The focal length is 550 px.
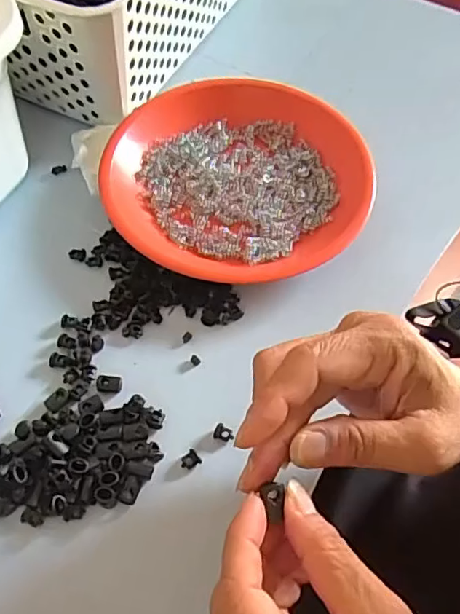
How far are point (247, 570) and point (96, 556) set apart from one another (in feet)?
0.400

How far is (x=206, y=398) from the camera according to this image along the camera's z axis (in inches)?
13.31

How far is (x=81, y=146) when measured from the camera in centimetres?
43.9

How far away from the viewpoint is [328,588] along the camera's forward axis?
204 mm

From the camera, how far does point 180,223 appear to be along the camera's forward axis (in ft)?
1.333

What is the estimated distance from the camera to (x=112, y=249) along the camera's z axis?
1.277 feet

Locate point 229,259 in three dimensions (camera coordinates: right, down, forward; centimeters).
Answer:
(-0.1, -3.2, 39.3)

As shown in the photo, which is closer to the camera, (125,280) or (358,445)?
(358,445)

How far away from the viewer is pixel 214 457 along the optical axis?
31.6 centimetres

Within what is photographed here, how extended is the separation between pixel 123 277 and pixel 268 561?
0.721 feet

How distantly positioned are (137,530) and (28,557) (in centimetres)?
5.8

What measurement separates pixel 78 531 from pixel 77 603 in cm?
3.6

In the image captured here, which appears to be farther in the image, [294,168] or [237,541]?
[294,168]

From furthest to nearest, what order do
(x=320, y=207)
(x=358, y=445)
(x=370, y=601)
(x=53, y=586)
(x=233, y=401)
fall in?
(x=320, y=207) > (x=233, y=401) > (x=53, y=586) > (x=358, y=445) > (x=370, y=601)

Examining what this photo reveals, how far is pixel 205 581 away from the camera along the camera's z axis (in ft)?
0.925

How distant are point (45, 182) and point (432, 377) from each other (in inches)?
12.66

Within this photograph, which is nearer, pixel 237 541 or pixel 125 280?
pixel 237 541

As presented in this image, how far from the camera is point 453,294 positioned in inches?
32.59

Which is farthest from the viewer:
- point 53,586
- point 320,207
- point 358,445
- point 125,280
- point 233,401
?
point 320,207

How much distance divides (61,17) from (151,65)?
0.097m

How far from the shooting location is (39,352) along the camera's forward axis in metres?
0.349

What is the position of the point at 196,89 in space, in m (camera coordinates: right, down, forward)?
(-0.028, -0.174, 0.454)

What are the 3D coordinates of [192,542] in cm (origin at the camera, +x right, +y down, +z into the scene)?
(-2.1, 12.9, 29.2)
